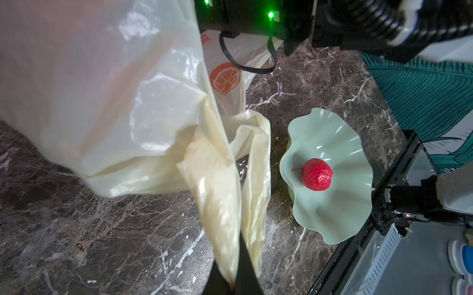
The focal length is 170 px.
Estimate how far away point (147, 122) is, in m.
0.06
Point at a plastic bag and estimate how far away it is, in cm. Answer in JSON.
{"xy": [140, 90], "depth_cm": 5.1}
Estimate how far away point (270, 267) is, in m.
0.29
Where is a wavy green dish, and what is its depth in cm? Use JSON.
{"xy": [332, 211], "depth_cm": 33.1}
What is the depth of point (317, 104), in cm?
41.7
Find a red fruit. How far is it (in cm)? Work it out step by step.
Position in the image: (317, 173)
Opposite edges: (314, 190), (320, 159)
Span in pixels = sqrt((320 - 314)^2 + (190 - 159)^2) = 32 px
Physical span ≈ 5.6 cm
Distance = focal length * physical span / span in pixels = 170 * 5.6 / 32 = 29.7 cm
